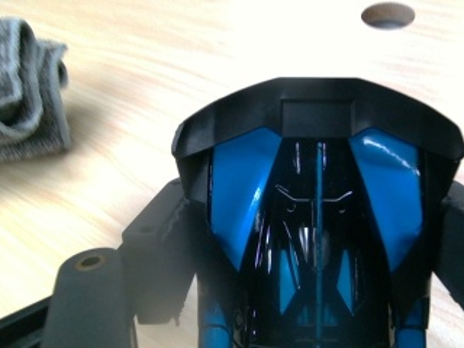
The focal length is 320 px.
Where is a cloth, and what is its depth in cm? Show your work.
Pixel: (16, 87)
Opposite edges: (21, 19), (21, 158)
Apparent size = 158 − 19 = 139 px
Actual size ≈ 9.8 cm
Distance from the camera = focal length × actual size / apparent size = 320 × 9.8 / 139 = 22.6 cm
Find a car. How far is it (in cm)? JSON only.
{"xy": [318, 218], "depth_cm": 7.7}
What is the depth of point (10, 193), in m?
0.23
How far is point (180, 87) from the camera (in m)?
0.27
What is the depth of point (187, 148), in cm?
7.6
